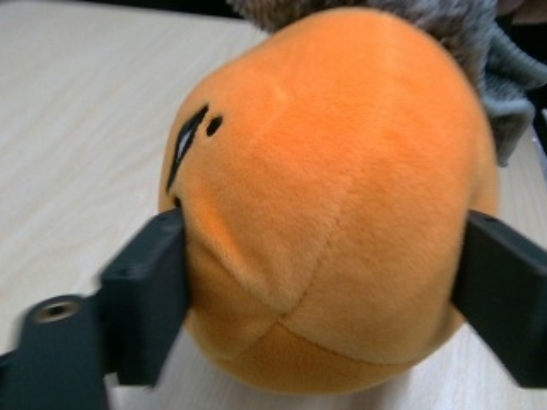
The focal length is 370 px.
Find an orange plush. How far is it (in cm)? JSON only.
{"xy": [329, 175], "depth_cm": 7.1}
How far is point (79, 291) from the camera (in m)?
0.172
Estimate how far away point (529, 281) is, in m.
0.068
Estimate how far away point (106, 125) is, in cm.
26.8
